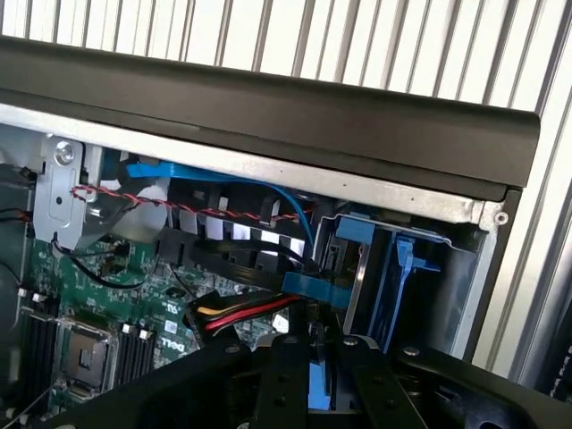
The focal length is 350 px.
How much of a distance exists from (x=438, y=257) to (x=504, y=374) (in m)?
0.19

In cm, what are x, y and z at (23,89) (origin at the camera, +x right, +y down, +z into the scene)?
(-14.3, -7.0, 19.0)

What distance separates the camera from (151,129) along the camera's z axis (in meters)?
0.17

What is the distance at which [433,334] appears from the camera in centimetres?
19.3

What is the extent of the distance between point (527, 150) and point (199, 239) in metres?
0.20

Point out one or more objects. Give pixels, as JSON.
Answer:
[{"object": "disk", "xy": [319, 397]}]

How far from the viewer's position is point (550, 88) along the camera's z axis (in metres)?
0.28

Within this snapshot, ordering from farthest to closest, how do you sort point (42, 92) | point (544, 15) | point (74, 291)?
1. point (74, 291)
2. point (544, 15)
3. point (42, 92)

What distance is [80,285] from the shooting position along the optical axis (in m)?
0.38

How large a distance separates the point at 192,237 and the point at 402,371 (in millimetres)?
189

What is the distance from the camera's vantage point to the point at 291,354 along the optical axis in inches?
3.88

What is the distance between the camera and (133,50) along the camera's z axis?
0.36 meters

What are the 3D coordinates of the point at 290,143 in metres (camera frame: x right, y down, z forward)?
(0.002, -0.033, 0.154)

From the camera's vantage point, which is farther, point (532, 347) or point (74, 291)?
point (74, 291)

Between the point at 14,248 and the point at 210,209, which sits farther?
the point at 14,248

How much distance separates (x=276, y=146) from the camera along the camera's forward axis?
0.16 m

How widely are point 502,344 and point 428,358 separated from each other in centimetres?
25.6

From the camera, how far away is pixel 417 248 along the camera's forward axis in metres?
0.19
